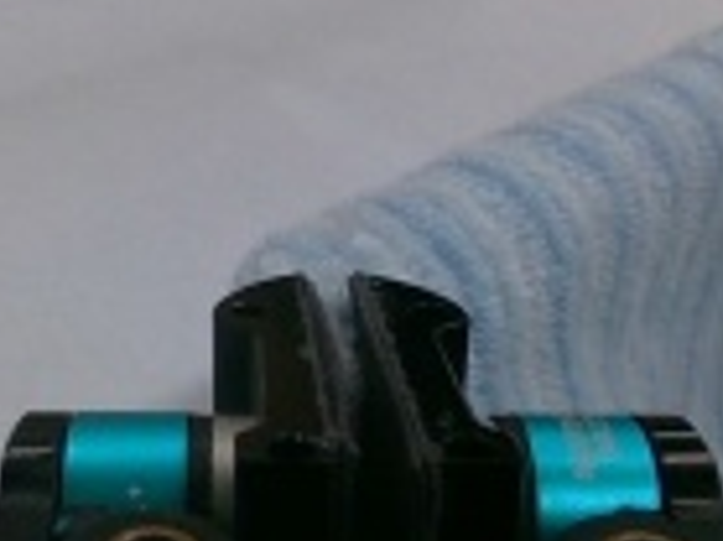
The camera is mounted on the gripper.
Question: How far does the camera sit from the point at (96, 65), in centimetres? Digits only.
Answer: 29.2

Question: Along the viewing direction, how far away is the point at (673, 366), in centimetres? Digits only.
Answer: 22.6

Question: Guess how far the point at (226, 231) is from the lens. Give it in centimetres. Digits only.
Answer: 26.0

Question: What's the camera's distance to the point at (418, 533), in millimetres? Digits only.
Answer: 79

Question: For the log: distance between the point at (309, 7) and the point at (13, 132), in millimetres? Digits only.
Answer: 125

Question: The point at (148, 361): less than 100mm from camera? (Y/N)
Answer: N

